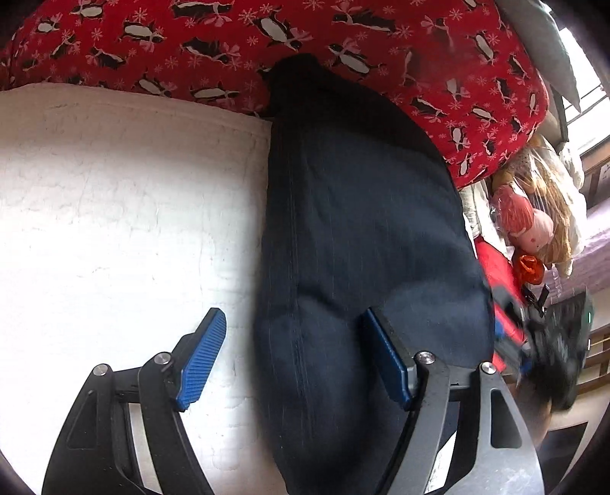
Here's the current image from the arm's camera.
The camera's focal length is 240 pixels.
> Of the two, the surface at (275, 379) and the surface at (416, 316), which is closest to the camera?
the surface at (275, 379)
> dist the surface at (339, 252) to the surface at (275, 379)? Give it in inches.
2.8 inches
> Identify the one closer to the camera: the surface at (419, 370) or the surface at (272, 245).
the surface at (419, 370)
> What distance is the surface at (350, 198) from the camera at? Give it in inches.
5.4 inches
